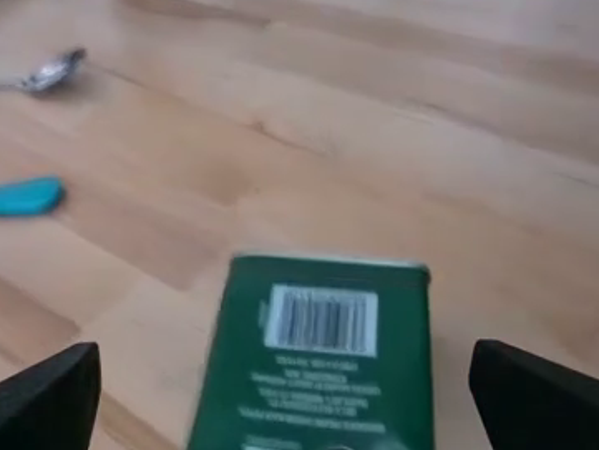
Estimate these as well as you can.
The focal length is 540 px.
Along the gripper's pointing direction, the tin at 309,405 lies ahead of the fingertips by 14 millimeters.
